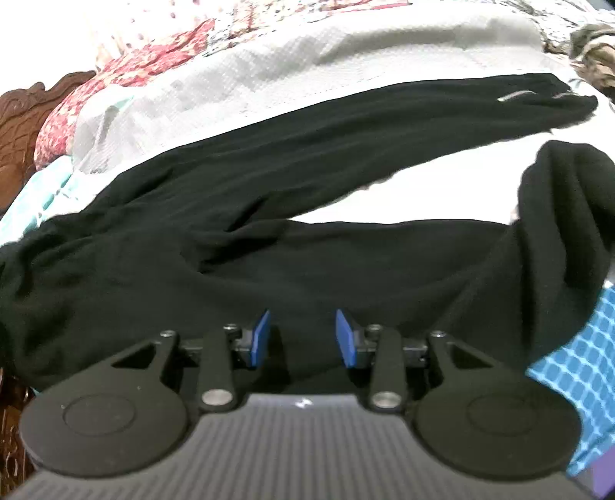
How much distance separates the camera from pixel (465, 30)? approximately 38.3 cm
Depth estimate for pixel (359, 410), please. approximately 5.3 cm
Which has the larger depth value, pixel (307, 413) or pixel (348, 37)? pixel (348, 37)
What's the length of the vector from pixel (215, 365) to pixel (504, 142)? approximately 30.6 cm
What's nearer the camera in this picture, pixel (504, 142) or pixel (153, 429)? pixel (153, 429)
